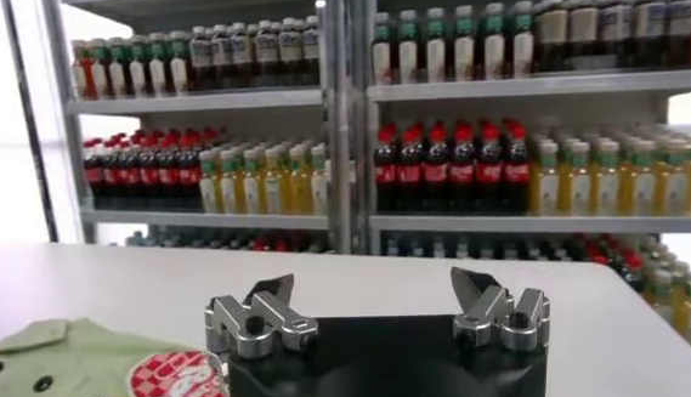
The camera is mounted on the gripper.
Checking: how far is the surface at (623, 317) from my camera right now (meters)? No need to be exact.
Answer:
That's 0.45 meters.
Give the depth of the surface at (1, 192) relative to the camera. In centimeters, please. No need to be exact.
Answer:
Somewhere near 236 centimeters.
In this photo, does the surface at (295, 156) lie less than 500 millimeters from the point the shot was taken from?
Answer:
no
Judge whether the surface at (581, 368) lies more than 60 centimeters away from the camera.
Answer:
no
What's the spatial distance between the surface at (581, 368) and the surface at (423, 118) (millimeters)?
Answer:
Somewhere around 1068 millimeters.
